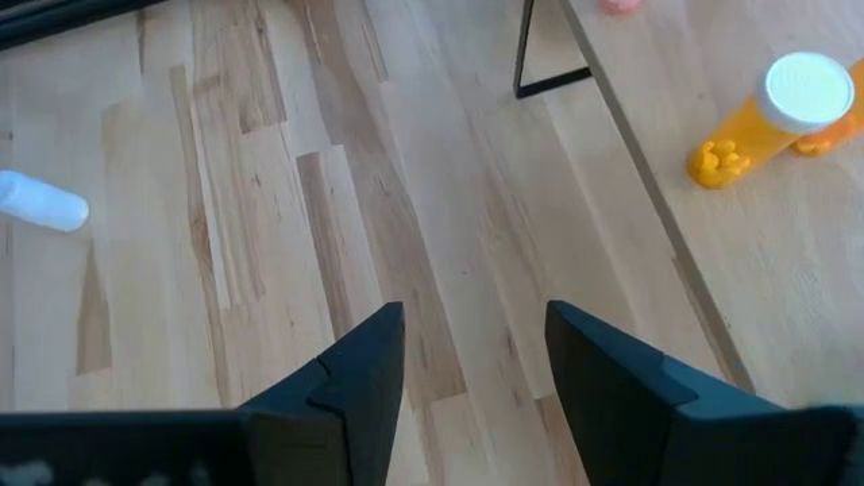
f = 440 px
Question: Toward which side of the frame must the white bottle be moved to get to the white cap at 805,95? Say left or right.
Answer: Right.

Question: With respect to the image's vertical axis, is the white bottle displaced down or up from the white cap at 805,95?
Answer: Down.

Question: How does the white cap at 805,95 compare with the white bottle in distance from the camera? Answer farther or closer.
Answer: Closer.

